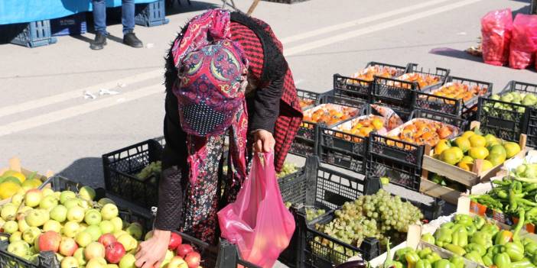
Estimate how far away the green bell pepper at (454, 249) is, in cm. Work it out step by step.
Opposite edges: (444, 244), (465, 253)
Actual span: about 12.6 cm
Span in the image = sqrt((465 - 444)^2 + (253 - 244)^2) = 23 px
Focal length: about 630 px
Distance = focal length * actual span / span in the image = 630 * 12.6 / 23 = 345.1 cm
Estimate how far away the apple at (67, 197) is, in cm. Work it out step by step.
Opposite edges: (59, 201), (75, 193)
Actual span: about 11.5 cm
Span in the image = sqrt((75 - 59)^2 + (201 - 193)^2) = 18 px
Distance = focal length * actual span / span in the image = 630 * 11.5 / 18 = 402.5 cm
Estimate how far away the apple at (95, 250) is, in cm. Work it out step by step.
Opposite edges: (84, 251), (105, 251)
Actual span: about 11.6 cm
Span in the image = 105 - 84 = 21 px
Distance = focal length * actual span / span in the image = 630 * 11.6 / 21 = 348.0 cm
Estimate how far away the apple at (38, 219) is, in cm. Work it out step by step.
Opposite edges: (24, 217), (49, 217)
Actual span: about 14.9 cm
Span in the image = 49 - 24 = 25 px
Distance = focal length * actual span / span in the image = 630 * 14.9 / 25 = 375.5 cm
